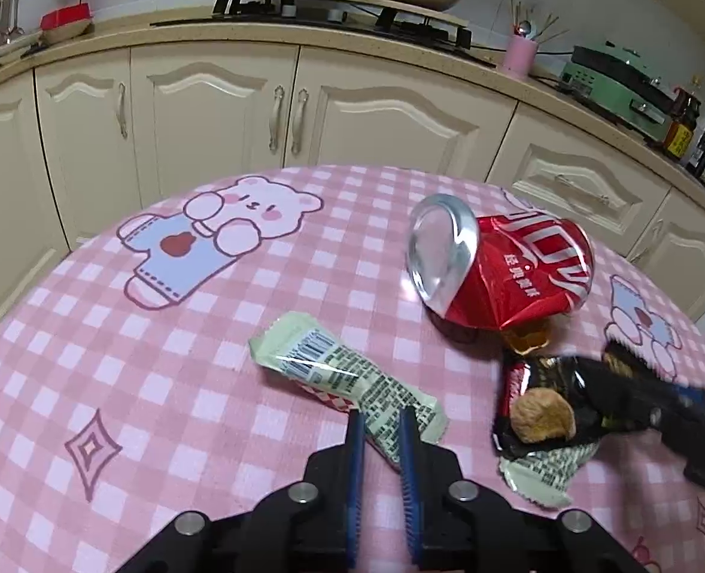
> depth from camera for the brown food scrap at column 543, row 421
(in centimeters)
11.9 centimeters.
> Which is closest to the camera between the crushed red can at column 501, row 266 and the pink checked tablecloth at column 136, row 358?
The pink checked tablecloth.
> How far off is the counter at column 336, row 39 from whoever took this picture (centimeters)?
55.6 centimeters.
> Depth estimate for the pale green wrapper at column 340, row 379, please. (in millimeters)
134 millimeters.
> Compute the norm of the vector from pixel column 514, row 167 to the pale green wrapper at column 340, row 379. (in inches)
26.4 inches.
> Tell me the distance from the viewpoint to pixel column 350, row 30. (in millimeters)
600 millimeters.
